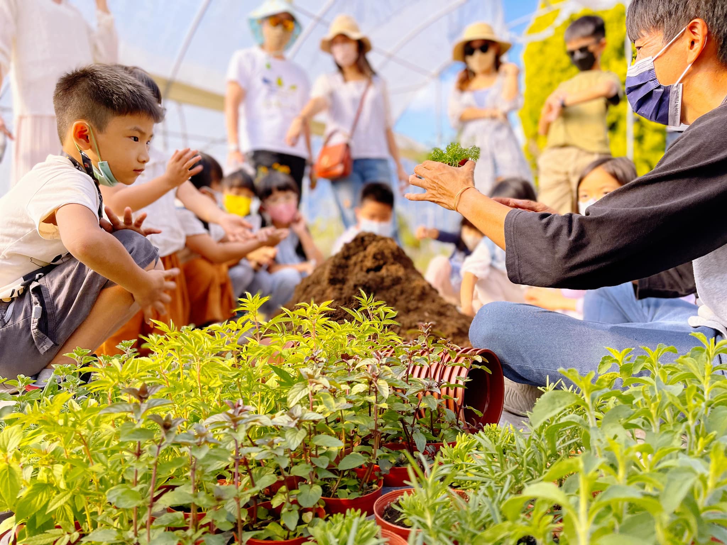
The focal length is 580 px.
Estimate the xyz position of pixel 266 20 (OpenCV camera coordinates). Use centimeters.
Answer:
(-83, -215, 498)

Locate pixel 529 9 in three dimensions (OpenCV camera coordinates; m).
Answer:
(2.66, -4.23, 9.36)

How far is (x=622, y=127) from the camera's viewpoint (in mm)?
6738

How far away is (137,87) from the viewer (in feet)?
6.63

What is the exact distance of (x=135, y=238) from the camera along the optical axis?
2.08 meters

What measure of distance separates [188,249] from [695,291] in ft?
8.95

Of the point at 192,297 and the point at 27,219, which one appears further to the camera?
the point at 192,297

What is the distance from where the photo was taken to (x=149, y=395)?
2.98 ft

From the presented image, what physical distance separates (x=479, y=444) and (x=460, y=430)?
13 cm

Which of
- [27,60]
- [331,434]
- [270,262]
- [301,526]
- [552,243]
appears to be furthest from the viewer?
[270,262]

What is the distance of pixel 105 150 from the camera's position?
1957 mm

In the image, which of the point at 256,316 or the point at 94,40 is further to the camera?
the point at 94,40

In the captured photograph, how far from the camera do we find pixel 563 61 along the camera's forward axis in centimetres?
716

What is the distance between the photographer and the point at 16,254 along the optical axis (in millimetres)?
1946

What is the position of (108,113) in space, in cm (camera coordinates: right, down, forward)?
(-86, -54, 196)

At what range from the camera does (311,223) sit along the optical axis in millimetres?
9789

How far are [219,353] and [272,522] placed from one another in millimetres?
540

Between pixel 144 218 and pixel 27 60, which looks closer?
pixel 144 218

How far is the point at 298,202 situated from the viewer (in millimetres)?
5094

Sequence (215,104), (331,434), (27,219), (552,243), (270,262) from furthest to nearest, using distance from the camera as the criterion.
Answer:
1. (215,104)
2. (270,262)
3. (27,219)
4. (552,243)
5. (331,434)

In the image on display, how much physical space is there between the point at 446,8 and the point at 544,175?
576cm

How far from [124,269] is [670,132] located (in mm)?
6400

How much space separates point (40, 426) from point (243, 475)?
1.14ft
